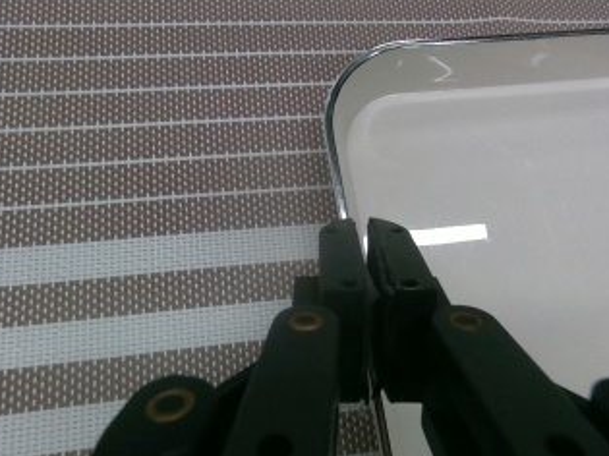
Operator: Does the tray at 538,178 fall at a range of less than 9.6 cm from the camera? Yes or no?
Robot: No.
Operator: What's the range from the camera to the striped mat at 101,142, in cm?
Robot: Around 13.4 cm.
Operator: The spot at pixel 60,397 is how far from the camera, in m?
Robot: Around 0.115 m.
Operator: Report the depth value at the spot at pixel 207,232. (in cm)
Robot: Around 13.0 cm.
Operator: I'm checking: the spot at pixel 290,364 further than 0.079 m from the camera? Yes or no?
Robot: No.
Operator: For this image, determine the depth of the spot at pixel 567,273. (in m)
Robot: Around 0.135 m.
